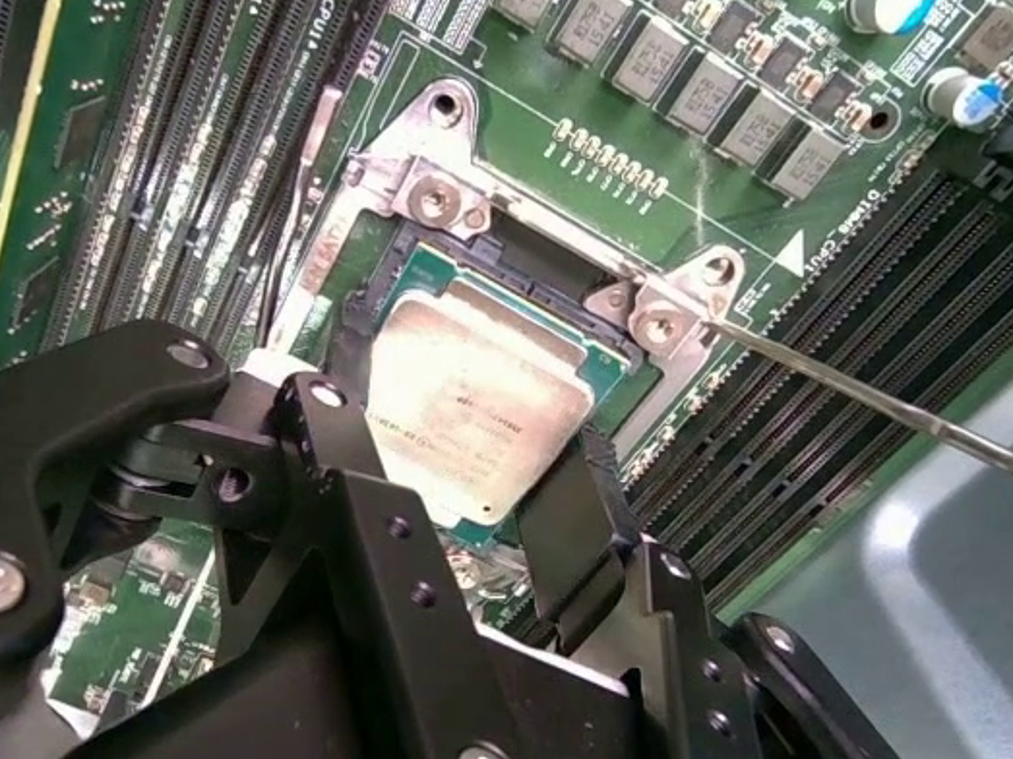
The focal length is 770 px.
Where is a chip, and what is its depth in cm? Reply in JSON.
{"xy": [86, 121], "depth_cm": 11.6}
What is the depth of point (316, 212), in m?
0.135
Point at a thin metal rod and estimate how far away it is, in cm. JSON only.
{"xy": [899, 411], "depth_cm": 9.6}
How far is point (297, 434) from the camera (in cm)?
10.6
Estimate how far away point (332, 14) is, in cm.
11.8
